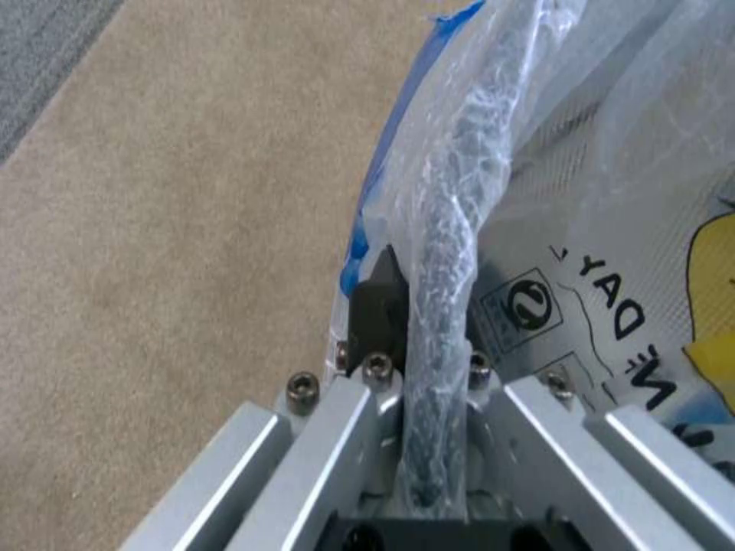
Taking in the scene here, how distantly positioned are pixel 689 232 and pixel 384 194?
0.170m

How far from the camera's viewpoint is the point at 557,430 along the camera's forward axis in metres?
0.079

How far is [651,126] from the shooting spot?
0.191 metres

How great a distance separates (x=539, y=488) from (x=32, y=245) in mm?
560

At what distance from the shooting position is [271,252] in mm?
445

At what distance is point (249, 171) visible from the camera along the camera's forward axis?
474 mm

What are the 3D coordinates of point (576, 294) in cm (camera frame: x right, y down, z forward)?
(12.4, 0.8, 21.9)

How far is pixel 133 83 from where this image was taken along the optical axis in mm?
513

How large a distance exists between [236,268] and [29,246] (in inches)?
9.63

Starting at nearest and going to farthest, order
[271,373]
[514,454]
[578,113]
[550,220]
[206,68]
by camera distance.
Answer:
[514,454] < [578,113] < [550,220] < [271,373] < [206,68]

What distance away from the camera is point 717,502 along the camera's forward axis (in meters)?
0.066

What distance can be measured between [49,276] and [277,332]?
0.267 m

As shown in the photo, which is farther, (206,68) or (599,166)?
(206,68)

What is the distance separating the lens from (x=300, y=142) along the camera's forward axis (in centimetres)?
49.7

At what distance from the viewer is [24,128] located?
508mm

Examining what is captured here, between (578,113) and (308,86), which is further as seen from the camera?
(308,86)

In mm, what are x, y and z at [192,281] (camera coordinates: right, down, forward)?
(-199, 4, 424)

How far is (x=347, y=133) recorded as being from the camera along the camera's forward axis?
513 millimetres

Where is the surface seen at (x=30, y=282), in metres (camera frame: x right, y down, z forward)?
(-0.382, 0.005, 0.417)

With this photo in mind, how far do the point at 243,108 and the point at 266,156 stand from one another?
0.227 ft

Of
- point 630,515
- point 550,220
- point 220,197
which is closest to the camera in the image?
point 630,515

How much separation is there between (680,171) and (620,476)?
0.184 m

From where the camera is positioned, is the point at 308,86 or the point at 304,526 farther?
the point at 308,86
